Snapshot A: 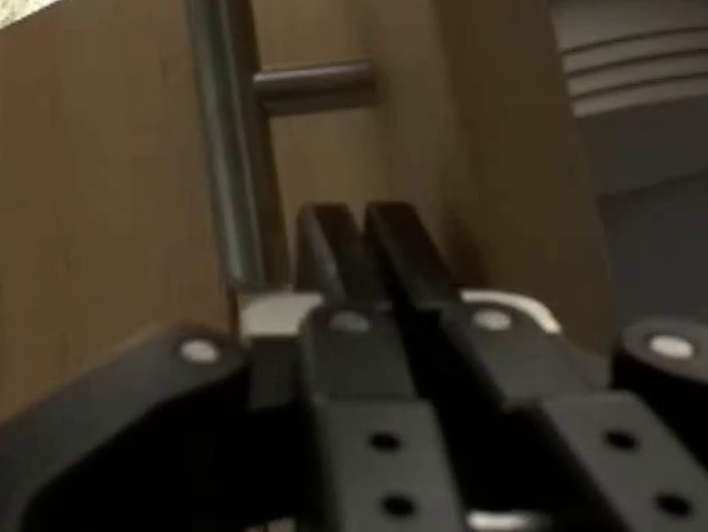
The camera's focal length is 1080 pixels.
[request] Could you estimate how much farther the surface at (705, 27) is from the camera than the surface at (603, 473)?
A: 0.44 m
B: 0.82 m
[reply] A: 0.44 m
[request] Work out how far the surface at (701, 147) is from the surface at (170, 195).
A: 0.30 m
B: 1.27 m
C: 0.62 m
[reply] A: 0.30 m
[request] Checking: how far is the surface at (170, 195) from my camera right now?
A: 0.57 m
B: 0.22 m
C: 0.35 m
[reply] A: 0.57 m
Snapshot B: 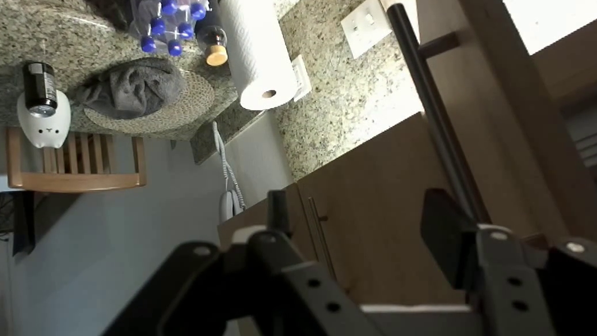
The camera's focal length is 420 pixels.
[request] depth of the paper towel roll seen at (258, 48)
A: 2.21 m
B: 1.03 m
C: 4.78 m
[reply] B: 1.03 m
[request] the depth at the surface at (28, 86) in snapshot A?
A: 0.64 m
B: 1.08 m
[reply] A: 0.64 m
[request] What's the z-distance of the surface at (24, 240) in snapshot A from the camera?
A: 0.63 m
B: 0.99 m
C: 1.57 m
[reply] A: 0.63 m
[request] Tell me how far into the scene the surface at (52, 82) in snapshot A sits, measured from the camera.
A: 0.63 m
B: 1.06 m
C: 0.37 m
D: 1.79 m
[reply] A: 0.63 m
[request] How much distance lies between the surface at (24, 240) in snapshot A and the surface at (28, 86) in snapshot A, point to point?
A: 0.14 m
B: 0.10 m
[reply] B: 0.10 m
